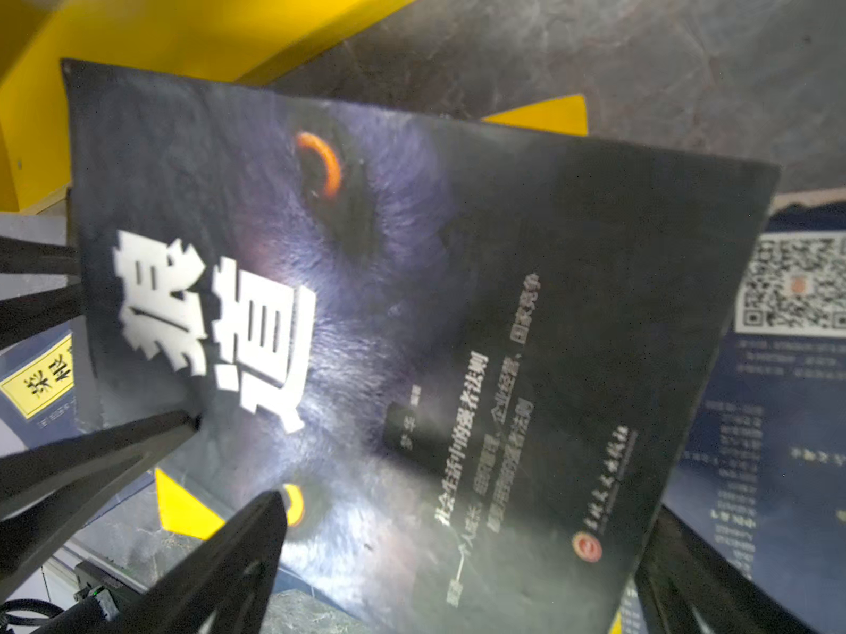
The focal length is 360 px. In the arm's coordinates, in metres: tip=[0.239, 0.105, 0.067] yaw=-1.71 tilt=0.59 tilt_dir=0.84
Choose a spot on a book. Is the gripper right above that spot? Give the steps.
Book: at (427, 306)
Going straight down, the gripper lands at: (449, 510)
Error right in the image ≈ -0.006 m
Error up in the image ≈ 0.051 m
Image right, in the arm's axes = (cos(yaw), sin(yaw)) = (cos(-1.71), sin(-1.71)) = (-0.139, -0.990)
Image up, in the arm's axes = (-sin(yaw), cos(yaw)) = (0.990, -0.139)
Move = error right × image right + error up × image up = -0.006 × (-0.139, -0.990) + 0.051 × (0.990, -0.139) = (0.051, -0.001) m
Target = tip + move = (0.239, 0.105) + (0.051, -0.001) = (0.290, 0.104) m
Length of the move = √(0.051² + (-0.001)²) = 0.051 m
Lined up (within 0.02 m)? 0.051 ≥ 0.02, so no
